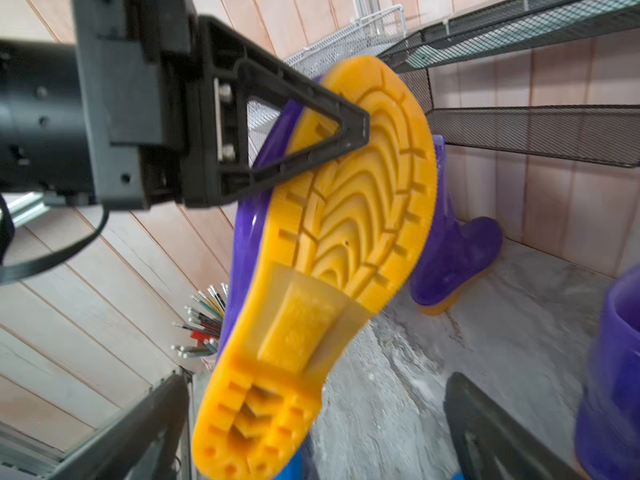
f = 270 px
Give an estimate of the distance between the spot at x=475, y=390 and the spot at x=276, y=88.
[A] 12.6cm
[B] 6.6cm
[C] 3.5cm
[D] 23.9cm
Answer: [A]
farther from camera: the spot at x=475, y=390 or the spot at x=439, y=397?
[A] the spot at x=439, y=397
[B] the spot at x=475, y=390
Answer: [A]
Please compare the spot at x=328, y=403 and the spot at x=276, y=88 and say which is nearer to the camera.
[A] the spot at x=328, y=403
[B] the spot at x=276, y=88
Answer: [B]
Give me the range from the camera to the spot at x=64, y=233.
[A] 100.9cm
[B] 45.9cm
Answer: [B]
